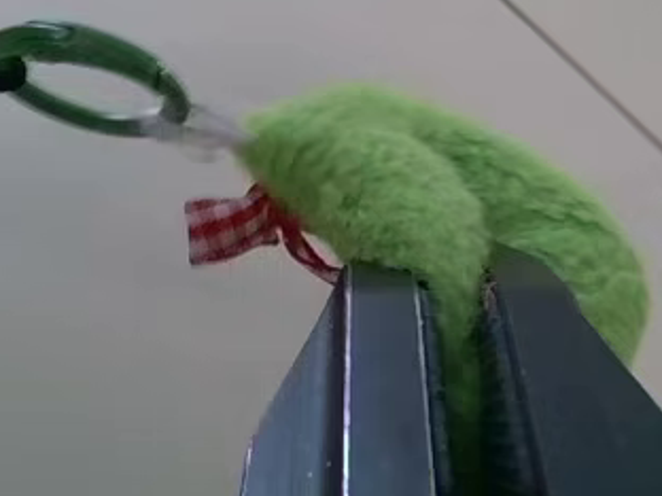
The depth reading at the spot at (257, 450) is 2.6 in.
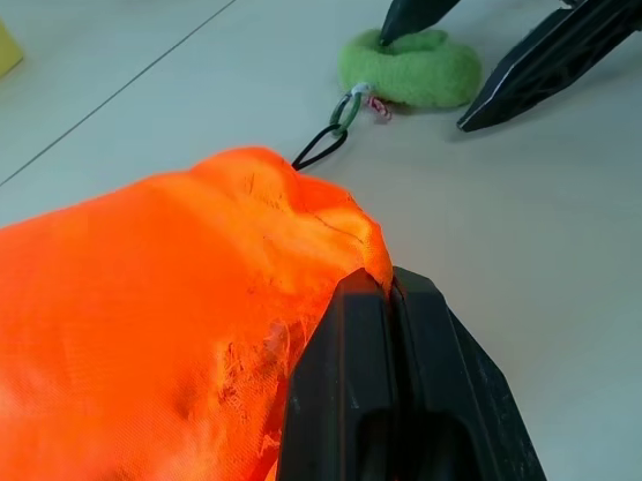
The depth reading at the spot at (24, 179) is 9.6 in.
